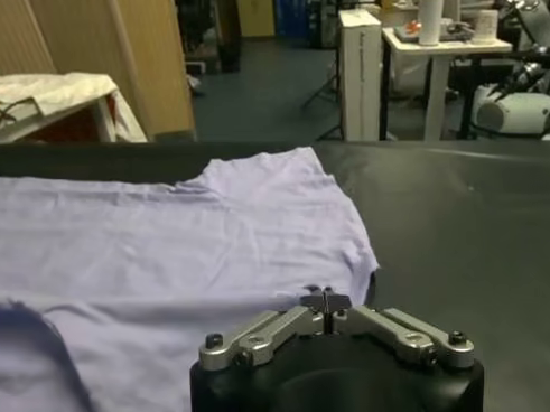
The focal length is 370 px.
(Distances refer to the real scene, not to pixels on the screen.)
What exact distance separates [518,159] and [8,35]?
2.575 m

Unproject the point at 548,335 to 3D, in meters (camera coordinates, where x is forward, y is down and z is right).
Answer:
(0.248, 0.094, 0.198)

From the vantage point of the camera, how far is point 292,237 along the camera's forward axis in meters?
0.372

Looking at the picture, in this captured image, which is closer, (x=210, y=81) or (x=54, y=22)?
(x=54, y=22)

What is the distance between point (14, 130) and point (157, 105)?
1.815 m

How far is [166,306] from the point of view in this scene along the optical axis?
0.295 m

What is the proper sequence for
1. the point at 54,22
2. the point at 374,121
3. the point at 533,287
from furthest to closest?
the point at 54,22
the point at 374,121
the point at 533,287

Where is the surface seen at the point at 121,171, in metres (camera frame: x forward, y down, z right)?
(0.551, -0.049, -0.219)

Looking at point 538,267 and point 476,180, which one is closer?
point 538,267

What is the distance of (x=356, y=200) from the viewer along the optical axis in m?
0.422

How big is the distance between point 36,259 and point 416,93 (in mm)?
3453

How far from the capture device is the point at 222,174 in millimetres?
509

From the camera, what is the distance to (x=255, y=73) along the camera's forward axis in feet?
15.742

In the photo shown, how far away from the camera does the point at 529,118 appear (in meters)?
2.313

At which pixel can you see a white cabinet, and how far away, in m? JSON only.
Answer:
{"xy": [359, 68], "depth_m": 1.161}

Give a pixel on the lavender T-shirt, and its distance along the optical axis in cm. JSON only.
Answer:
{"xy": [159, 252], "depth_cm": 37.4}

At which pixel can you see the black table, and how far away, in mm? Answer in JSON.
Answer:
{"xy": [505, 235], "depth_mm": 343}

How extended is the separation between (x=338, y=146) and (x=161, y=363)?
0.392 metres

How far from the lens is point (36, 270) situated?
370 millimetres

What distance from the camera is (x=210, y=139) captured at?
115.87 inches
